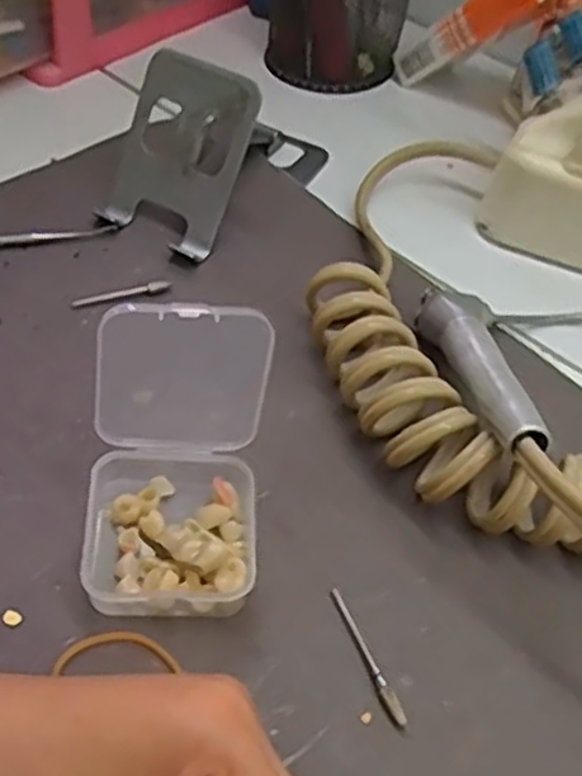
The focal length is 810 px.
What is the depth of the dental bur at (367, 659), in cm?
25.5
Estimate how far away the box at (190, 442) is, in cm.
25.8
